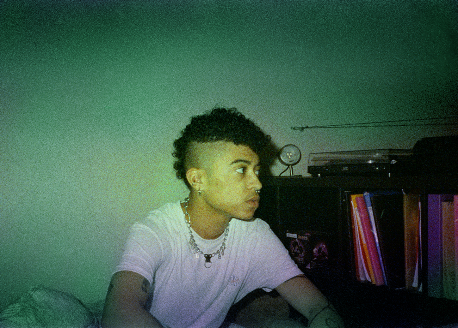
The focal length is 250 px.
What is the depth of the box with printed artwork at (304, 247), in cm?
132.7
